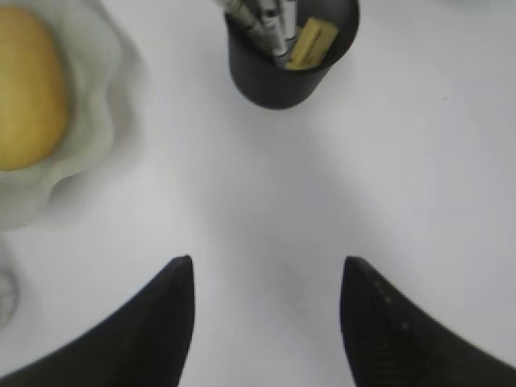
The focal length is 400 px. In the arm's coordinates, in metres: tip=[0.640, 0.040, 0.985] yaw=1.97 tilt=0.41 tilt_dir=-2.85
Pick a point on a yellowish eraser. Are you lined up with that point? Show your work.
Yellowish eraser: at (312, 42)
Spot straight below the gripper: (250, 226)
Gap right in the image ≈ 0.039 m
Gap up in the image ≈ 0.132 m
Image right, in the arm's axes = (cos(yaw), sin(yaw)) = (cos(1.97), sin(1.97)) = (-0.389, 0.921)
Image up, in the arm's axes = (-sin(yaw), cos(yaw)) = (-0.921, -0.389)
Move = gap right · image right + gap up · image up = 0.039 · (-0.389, 0.921) + 0.132 · (-0.921, -0.389) = (-0.137, -0.015) m
Target = tip + move = (0.640, 0.040) + (-0.137, -0.015) = (0.503, 0.025) m
Length of the move = √((-0.137)² + (-0.015)²) = 0.138 m
Lined up (within 0.02 m)? 0.138 ≥ 0.02, so no
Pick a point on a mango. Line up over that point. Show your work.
Mango: at (24, 89)
Spot straight below the gripper: (250, 226)
Gap right in the image ≈ -0.157 m
Gap up in the image ≈ 0.097 m
Image right, in the arm's axes = (cos(yaw), sin(yaw)) = (cos(1.97), sin(1.97)) = (-0.389, 0.921)
Image up, in the arm's axes = (-sin(yaw), cos(yaw)) = (-0.921, -0.389)
Move = gap right · image right + gap up · image up = -0.157 · (-0.389, 0.921) + 0.097 · (-0.921, -0.389) = (-0.028, -0.182) m
Target = tip + move = (0.640, 0.040) + (-0.028, -0.182) = (0.612, -0.142) m
Length of the move = √((-0.028)² + (-0.182)²) = 0.184 m
Lined up already (within 0.02 m)? 0.184 ≥ 0.02, so no
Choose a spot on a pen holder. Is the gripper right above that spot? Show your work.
Pen holder: at (274, 76)
Spot straight below the gripper: (250, 226)
Gap right in the image ≈ 0.013 m
Gap up in the image ≈ 0.102 m
Image right, in the arm's axes = (cos(yaw), sin(yaw)) = (cos(1.97), sin(1.97)) = (-0.389, 0.921)
Image up, in the arm's axes = (-sin(yaw), cos(yaw)) = (-0.921, -0.389)
Move = gap right · image right + gap up · image up = 0.013 · (-0.389, 0.921) + 0.102 · (-0.921, -0.389) = (-0.099, -0.028) m
Target = tip + move = (0.640, 0.040) + (-0.099, -0.028) = (0.541, 0.012) m
Length of the move = √((-0.099)² + (-0.028)²) = 0.103 m
Lined up (within 0.02 m)? 0.103 ≥ 0.02, so no
